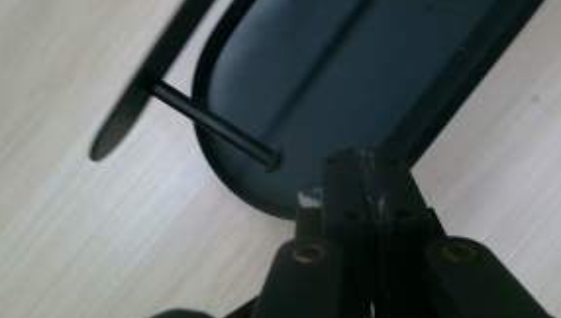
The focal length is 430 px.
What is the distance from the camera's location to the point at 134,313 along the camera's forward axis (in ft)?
1.053

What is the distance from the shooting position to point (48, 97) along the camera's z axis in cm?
30.0

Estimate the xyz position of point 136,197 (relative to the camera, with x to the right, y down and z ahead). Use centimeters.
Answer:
(-10.0, 2.7, 30.8)

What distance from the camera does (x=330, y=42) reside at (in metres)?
0.287

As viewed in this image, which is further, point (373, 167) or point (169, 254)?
point (169, 254)

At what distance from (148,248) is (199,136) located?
90 mm

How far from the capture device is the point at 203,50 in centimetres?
28.2

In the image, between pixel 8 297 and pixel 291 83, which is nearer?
pixel 291 83

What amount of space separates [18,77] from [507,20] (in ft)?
1.096

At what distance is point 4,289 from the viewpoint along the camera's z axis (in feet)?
1.054

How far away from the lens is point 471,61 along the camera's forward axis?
28.6 centimetres

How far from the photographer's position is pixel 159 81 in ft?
0.389

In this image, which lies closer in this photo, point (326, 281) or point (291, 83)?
point (326, 281)

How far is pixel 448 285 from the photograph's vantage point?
6.2cm

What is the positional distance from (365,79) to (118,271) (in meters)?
0.223

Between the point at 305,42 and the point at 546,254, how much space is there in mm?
239

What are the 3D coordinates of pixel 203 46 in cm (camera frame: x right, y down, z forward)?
(-5.1, -7.6, 29.1)

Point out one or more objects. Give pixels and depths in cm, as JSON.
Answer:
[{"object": "tray", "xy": [375, 40], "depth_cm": 28.7}, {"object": "peg", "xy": [212, 122], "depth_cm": 12.2}]
